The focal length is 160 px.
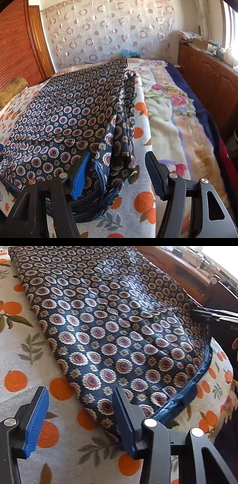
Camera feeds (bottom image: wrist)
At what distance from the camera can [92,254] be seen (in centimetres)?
25.3

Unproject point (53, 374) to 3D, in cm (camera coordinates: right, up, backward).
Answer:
(-5.4, -0.8, -12.9)

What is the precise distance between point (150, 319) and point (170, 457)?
0.167m

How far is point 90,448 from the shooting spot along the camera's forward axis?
10.8 cm

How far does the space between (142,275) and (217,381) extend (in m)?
0.234

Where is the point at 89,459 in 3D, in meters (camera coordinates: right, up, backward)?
(-0.017, -0.069, -0.103)

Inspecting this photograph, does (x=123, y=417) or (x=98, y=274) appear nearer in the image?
(x=123, y=417)

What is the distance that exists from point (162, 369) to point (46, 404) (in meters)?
0.110

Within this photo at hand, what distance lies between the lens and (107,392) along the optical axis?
0.129 meters

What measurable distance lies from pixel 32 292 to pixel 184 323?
221 mm

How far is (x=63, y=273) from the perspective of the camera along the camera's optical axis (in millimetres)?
196

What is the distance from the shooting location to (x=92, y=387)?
4.95 inches

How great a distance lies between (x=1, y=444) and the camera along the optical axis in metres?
0.049

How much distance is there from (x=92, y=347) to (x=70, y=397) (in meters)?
0.052

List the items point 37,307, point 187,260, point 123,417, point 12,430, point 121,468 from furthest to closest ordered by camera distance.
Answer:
point 187,260
point 37,307
point 121,468
point 123,417
point 12,430

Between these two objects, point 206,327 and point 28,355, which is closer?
point 28,355

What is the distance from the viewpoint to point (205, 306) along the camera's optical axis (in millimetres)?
688

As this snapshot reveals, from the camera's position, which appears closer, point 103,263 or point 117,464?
point 117,464

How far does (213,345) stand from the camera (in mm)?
291

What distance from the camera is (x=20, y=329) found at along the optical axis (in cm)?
13.9

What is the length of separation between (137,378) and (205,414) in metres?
0.109

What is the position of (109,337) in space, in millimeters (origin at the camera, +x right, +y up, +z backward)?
(-10, 28, -165)

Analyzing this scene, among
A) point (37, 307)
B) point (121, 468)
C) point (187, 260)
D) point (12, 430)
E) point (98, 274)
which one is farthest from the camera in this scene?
point (187, 260)
